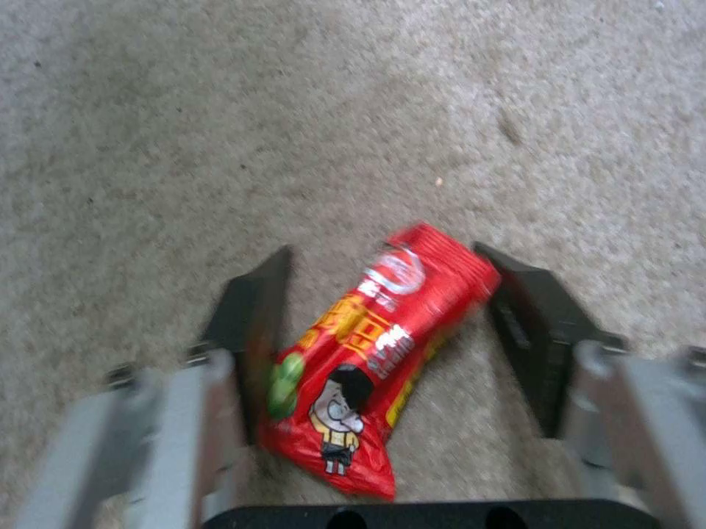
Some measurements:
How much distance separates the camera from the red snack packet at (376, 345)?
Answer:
11.2 centimeters.
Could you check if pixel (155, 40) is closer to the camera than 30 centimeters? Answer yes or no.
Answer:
Yes.
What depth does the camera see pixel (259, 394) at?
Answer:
9.6 centimeters.
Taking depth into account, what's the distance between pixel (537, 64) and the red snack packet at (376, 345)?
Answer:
13.8 centimeters.
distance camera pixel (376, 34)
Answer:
17.6 centimeters.
